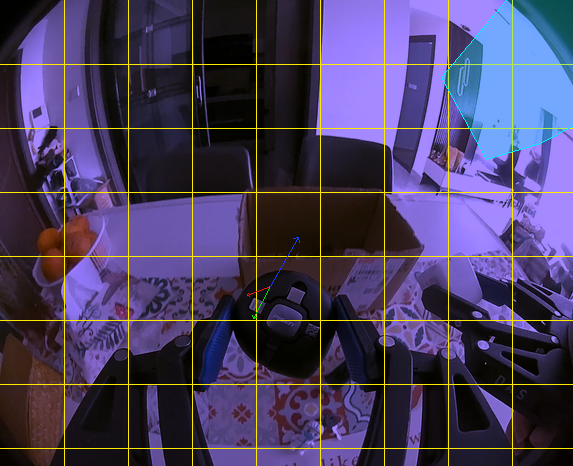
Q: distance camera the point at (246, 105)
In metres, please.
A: 2.56 m.
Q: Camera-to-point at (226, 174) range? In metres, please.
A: 0.63 m.
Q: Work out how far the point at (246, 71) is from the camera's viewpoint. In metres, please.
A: 2.20 m.
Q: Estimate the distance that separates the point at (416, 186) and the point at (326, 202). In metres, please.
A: 2.68 m.
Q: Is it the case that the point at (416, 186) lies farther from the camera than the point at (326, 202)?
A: Yes.
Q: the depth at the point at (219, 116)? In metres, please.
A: 2.62 m.
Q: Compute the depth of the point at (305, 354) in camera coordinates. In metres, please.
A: 0.10 m.
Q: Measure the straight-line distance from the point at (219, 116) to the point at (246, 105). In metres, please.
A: 0.40 m.
